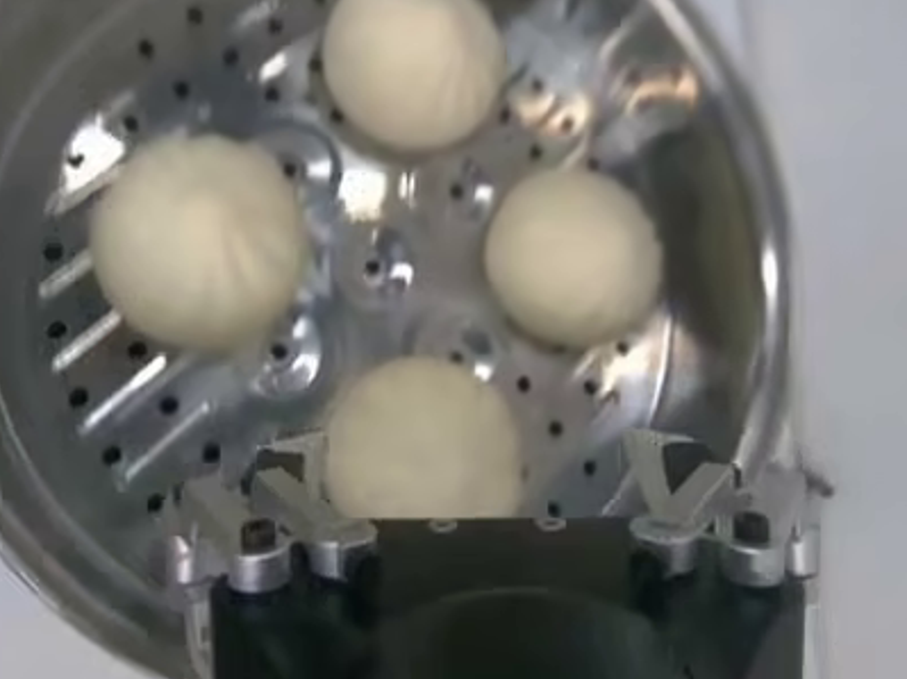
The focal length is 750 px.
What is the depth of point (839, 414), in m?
0.499
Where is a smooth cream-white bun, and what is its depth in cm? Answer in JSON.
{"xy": [198, 232], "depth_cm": 24.4}
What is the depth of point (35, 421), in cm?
25.2
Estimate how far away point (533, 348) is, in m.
0.317
